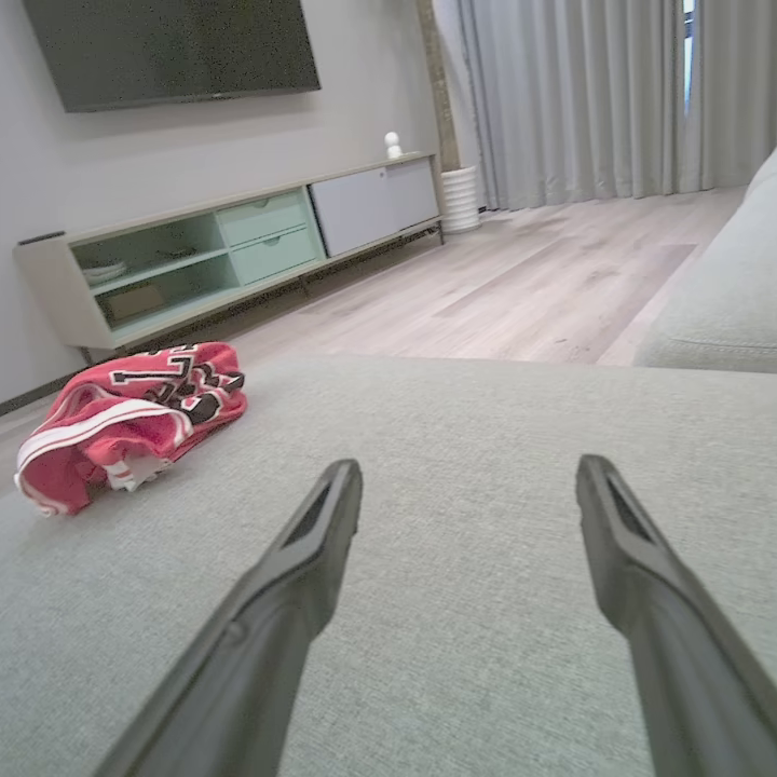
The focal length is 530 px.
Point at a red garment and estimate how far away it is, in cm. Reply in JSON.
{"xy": [141, 406], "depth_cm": 37.2}
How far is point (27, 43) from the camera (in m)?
1.69
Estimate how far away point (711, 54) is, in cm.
287.9
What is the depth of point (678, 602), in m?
0.07
